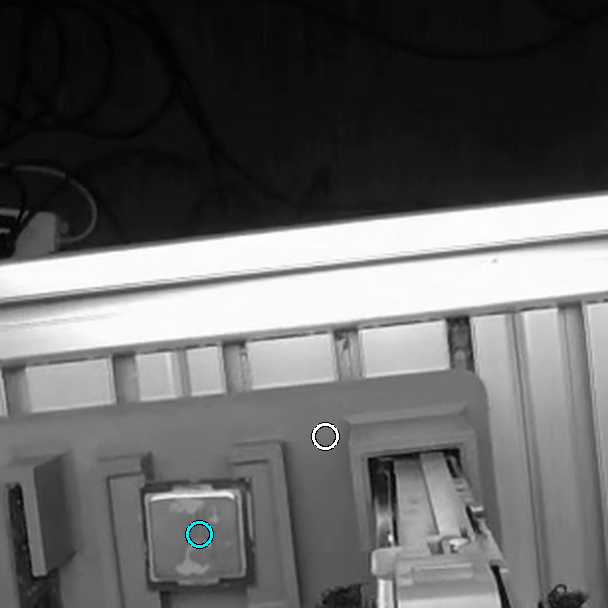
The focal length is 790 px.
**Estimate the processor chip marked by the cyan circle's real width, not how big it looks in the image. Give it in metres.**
0.04

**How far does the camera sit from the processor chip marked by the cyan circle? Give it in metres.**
0.26

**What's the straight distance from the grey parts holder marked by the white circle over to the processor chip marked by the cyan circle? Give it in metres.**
0.05

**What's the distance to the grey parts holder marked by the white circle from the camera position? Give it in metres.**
0.27

